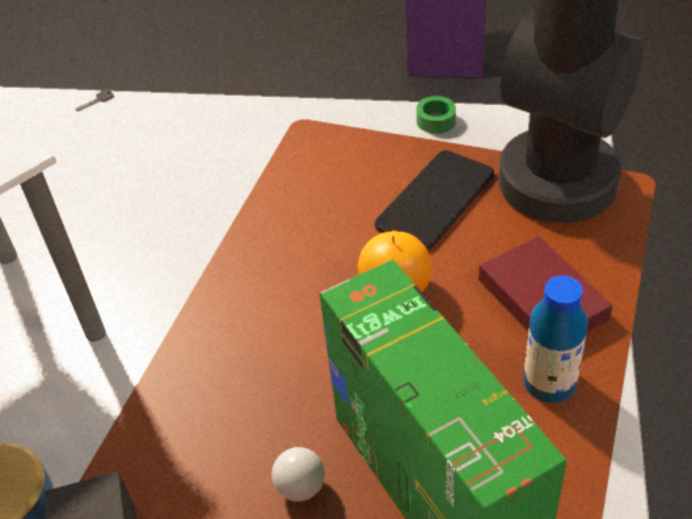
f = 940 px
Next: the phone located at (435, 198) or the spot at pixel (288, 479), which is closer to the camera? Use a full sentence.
Between the phone located at (435, 198) and the spot at pixel (288, 479), the one more in the foreground is the spot at pixel (288, 479).
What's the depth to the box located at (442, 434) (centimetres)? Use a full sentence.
Measured from the camera, the box located at (442, 434) is 61.0 cm away.
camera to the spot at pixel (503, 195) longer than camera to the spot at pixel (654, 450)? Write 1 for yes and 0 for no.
0
